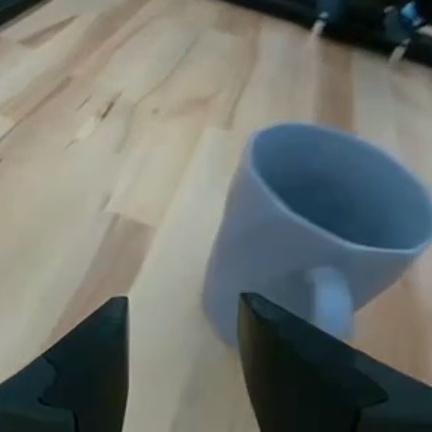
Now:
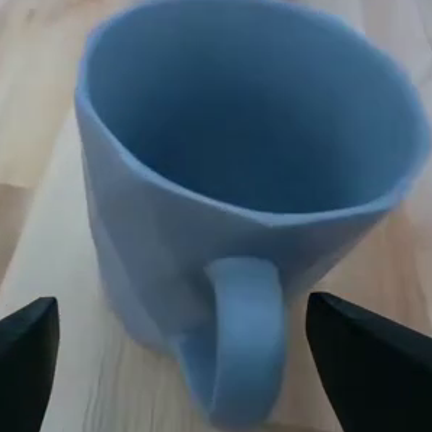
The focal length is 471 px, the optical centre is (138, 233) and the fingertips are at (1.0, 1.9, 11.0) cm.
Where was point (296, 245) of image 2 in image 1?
[359, 267]
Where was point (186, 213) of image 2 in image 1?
[299, 236]
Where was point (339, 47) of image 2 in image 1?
[390, 171]
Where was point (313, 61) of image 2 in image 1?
[373, 176]
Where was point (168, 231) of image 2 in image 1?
[285, 247]
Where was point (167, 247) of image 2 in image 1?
[286, 257]
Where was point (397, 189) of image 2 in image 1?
[419, 247]
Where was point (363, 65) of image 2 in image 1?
[403, 185]
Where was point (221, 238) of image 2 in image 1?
[316, 254]
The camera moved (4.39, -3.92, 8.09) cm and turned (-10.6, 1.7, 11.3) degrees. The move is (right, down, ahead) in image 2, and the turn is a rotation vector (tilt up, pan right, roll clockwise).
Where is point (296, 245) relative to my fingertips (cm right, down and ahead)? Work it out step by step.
Same point in image 1: (359, 267)
Lens distortion: small
With the camera's turn undone = (359, 267) rotated by (10.6, -1.7, -11.3) degrees = (339, 138)
Shift in y = 138 - 245 = -107 px
Pixels from centre = 138 - 233 = -95 px
Depth = (focal length × move down - pixels from centre × move ahead) / shift = (471 × (-3.92) - (-95) × 8.09) / (-107) = (-1846.32 - (-768.55)) / (-107) = -1077.77 / (-107) = 10.1 cm
Right of the camera = (x - centre x) × depth / focal length = (296 - 138) × 10.1 / 471 = 3.4 cm
Down from the camera = (y - centre y) × depth / focal length = (245 - 233) × 10.1 / 471 = 0.3 cm
From the fingertips = (right, down, depth) - fingertips = (3.4, 0.3, 10.1) - (1.0, 1.9, 11.0) = (2.4, -1.6, -0.9) cm
Would the fingertips close on that exact spot? no
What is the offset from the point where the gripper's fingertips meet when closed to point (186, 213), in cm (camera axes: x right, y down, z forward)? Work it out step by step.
Same point in image 1: (299, 236)
Lens distortion: small
With the camera's turn undone = (299, 236) rotated by (10.6, -1.7, -11.3) degrees = (276, 118)
Shift in y = 118 - 213 = -95 px
Pixels from centre = 118 - 233 = -115 px
Depth = (focal length × move down - pixels from centre × move ahead) / shift = (471 × (-3.92) - (-115) × 8.09) / (-95) = (-1846.32 - (-930.35)) / (-95) = -915.97 / (-95) = 9.6 cm
Right of the camera = (x - centre x) × depth / focal length = (186 - 138) × 9.6 / 471 = 1.0 cm
Down from the camera = (y - centre y) × depth / focal length = (213 - 233) × 9.6 / 471 = -0.4 cm
From the fingertips = (right, down, depth) - fingertips = (1.0, -0.4, 9.6) - (1.0, 1.9, 11.0) = (0.0, -2.3, -1.4) cm
Would the fingertips close on that exact spot? no
